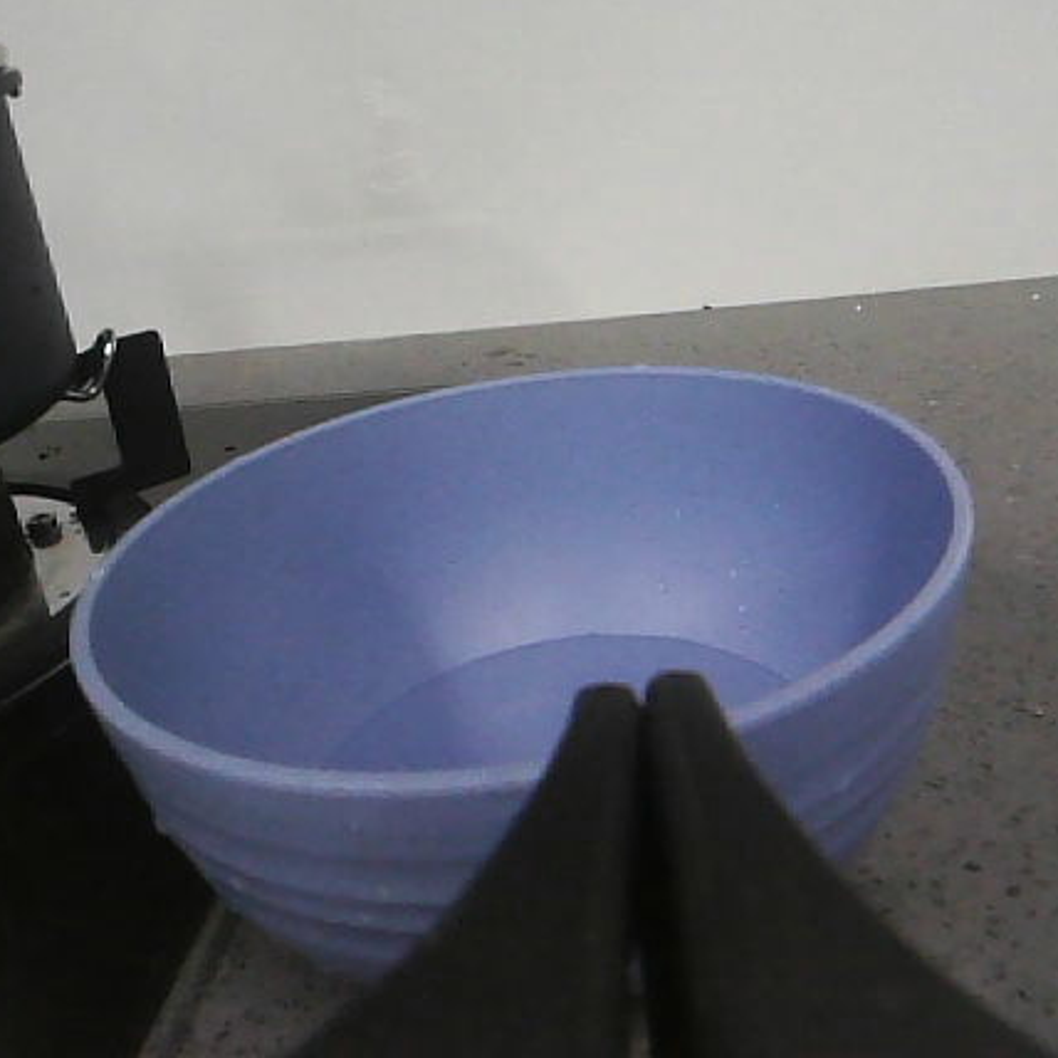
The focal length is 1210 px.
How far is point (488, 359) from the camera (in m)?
0.544
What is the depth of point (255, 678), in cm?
23.9
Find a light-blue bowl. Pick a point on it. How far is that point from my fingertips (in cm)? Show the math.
Where the fingertips would meet: pixel (657, 767), depth ≈ 11.7 cm
Light-blue bowl: pixel (530, 641), depth ≈ 28.1 cm
Forward = object depth − fingertip depth = 28.1 − 11.7 = 16.4 cm
Right of the fingertips ≈ -2.8 cm
Down from the fingertips ≈ 1.5 cm
Straight-line distance = √(forward² + right² + down²) = √(16.4² + (-2.8)² + 1.5²) = 16.7 cm
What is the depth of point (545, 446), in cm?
28.2
